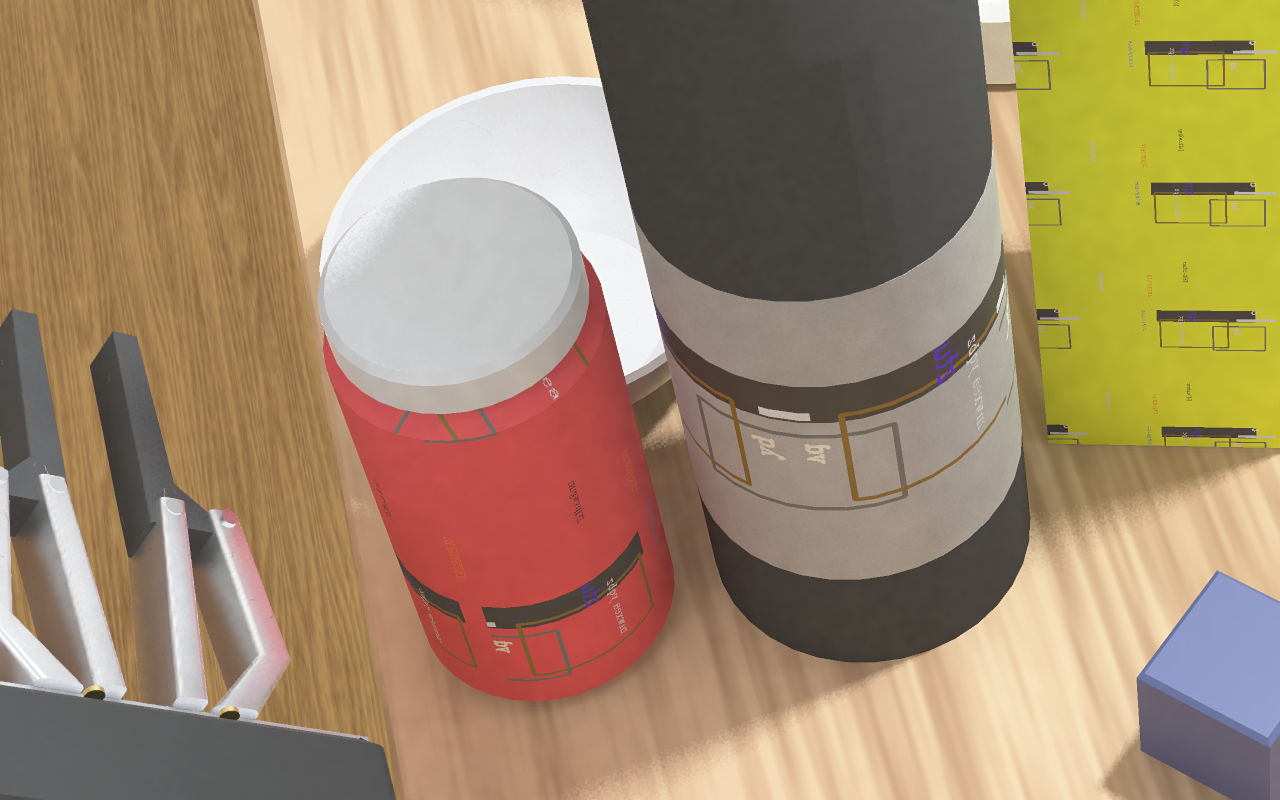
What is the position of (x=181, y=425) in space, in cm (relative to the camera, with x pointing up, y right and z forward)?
(-1.6, -29.2, 206.5)

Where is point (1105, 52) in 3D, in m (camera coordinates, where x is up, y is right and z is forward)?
(0.083, 0.111, 0.776)

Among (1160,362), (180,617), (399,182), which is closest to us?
(180,617)

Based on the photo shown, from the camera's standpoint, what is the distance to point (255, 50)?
226.0cm

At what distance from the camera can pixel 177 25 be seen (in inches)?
90.03

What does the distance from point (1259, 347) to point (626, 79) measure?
0.747 ft

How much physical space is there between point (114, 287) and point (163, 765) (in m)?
1.46

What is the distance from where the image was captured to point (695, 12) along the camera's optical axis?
68.7 centimetres

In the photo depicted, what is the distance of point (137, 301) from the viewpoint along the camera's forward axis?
84.03 inches

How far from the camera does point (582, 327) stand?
2.591 feet

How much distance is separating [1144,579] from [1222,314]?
77mm

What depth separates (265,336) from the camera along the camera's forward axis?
2.10m

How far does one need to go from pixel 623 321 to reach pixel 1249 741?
242 millimetres

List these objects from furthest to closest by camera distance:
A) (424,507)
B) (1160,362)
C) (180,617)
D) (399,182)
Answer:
1. (399,182)
2. (1160,362)
3. (424,507)
4. (180,617)

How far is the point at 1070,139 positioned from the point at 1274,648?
13.7 centimetres

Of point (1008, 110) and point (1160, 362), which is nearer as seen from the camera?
point (1160, 362)

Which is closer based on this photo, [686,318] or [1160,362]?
[686,318]

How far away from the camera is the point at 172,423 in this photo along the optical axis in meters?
2.07

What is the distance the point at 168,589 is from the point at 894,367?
0.590 feet

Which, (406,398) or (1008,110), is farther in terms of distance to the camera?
(1008,110)

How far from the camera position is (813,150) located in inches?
27.90

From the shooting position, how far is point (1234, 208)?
2.672ft

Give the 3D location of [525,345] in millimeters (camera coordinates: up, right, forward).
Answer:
(13, -27, 769)
